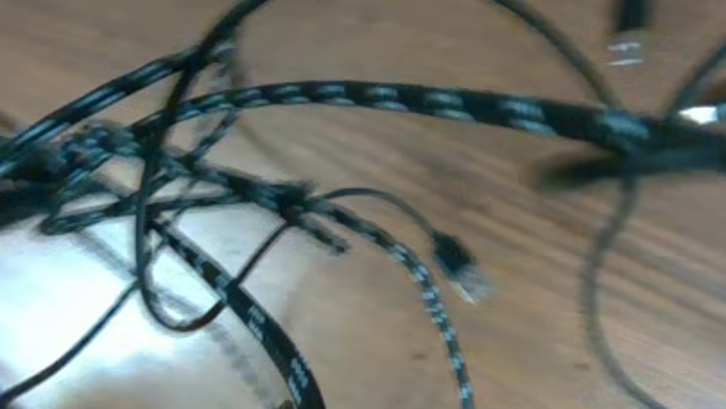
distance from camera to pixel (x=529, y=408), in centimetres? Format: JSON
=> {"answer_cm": 29.3}
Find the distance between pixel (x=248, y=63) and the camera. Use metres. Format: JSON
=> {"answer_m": 0.356}
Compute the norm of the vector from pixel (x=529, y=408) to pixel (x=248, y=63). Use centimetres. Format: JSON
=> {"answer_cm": 25.2}
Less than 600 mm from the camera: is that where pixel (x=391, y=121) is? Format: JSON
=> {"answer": true}
